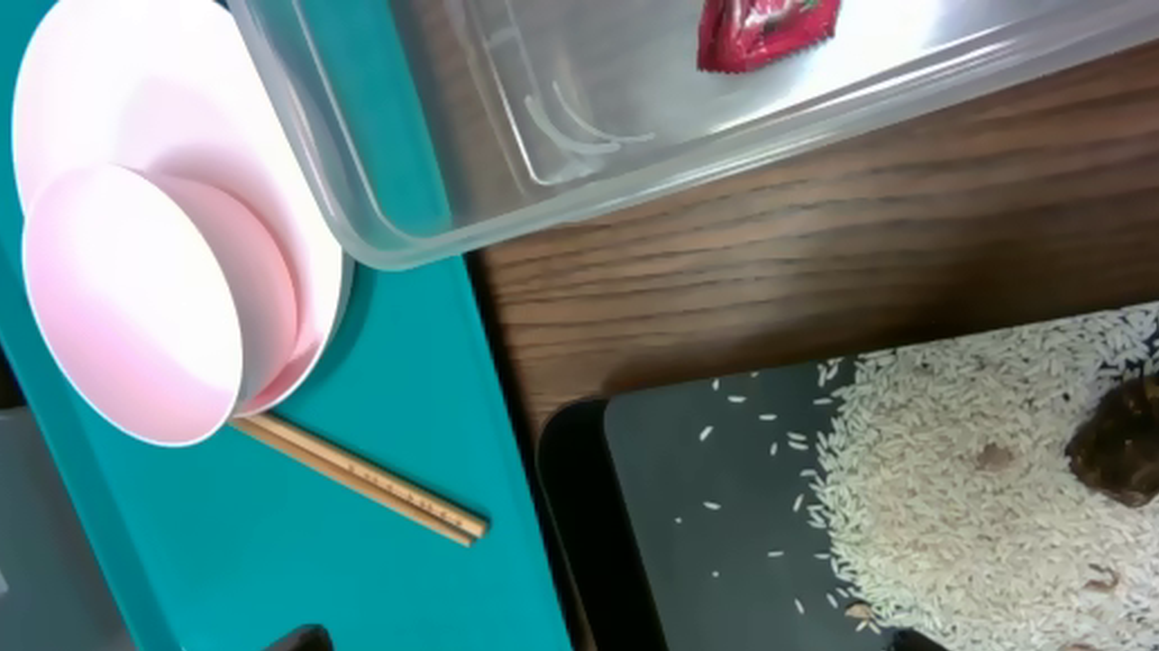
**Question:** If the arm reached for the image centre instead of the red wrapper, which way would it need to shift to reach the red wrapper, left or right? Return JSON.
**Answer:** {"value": "right"}

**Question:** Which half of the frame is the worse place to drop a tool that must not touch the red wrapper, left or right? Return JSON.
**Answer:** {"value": "right"}

